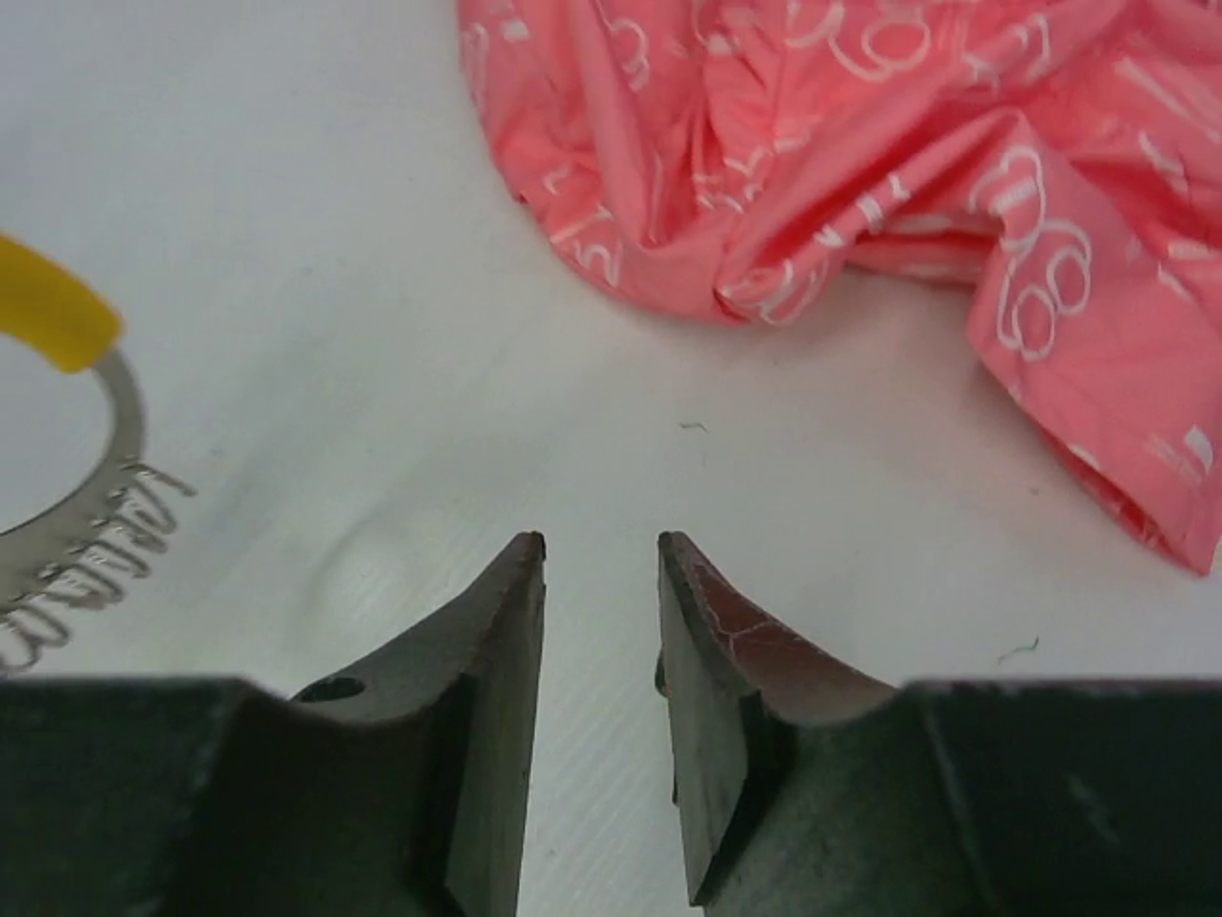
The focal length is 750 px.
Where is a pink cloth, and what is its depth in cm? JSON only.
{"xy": [711, 153], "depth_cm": 27.4}
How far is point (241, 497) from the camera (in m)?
0.270
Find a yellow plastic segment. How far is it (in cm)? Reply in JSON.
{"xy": [52, 314], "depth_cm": 12.2}
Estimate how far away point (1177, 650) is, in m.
0.251
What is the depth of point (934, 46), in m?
0.256
